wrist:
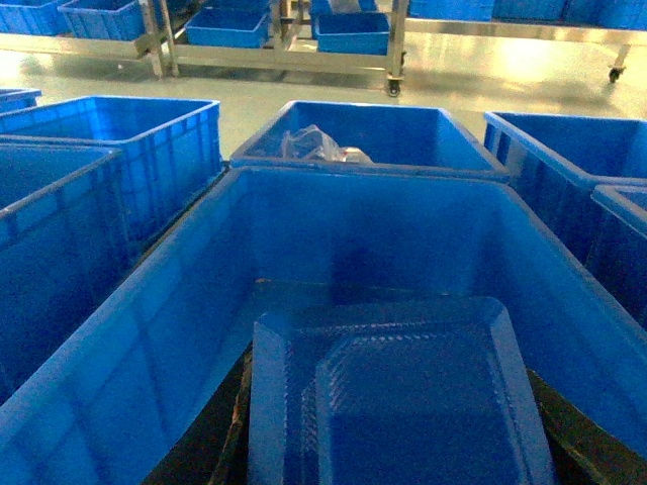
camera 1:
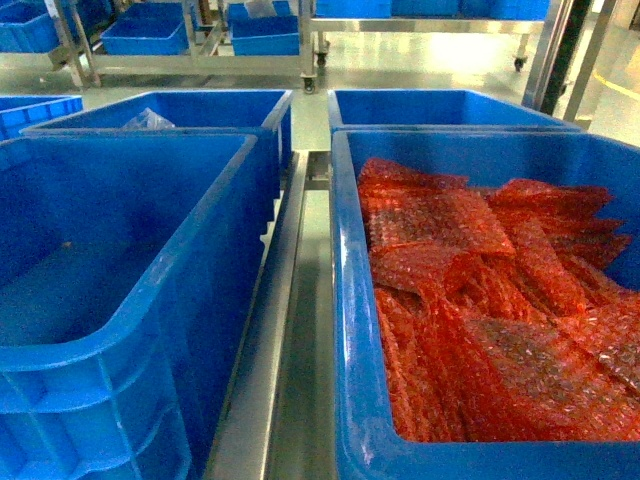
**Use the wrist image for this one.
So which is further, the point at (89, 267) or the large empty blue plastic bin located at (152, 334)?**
point at (89, 267)

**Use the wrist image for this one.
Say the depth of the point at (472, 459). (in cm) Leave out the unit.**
6.1

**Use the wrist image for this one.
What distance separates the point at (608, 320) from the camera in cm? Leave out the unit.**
25.1

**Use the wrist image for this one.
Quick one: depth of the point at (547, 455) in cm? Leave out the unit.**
6.3

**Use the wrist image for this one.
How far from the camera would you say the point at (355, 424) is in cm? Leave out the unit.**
6.5

